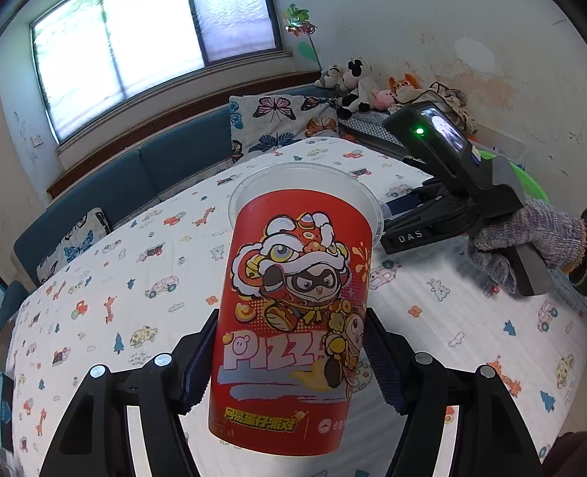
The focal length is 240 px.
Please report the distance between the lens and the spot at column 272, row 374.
6.7 centimeters
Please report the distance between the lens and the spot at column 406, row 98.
94.3 centimeters
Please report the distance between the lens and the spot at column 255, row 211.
9.9 centimeters
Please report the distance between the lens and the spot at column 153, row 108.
137.5 centimeters
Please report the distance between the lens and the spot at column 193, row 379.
6.5 centimeters
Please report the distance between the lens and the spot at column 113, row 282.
30.2 centimeters
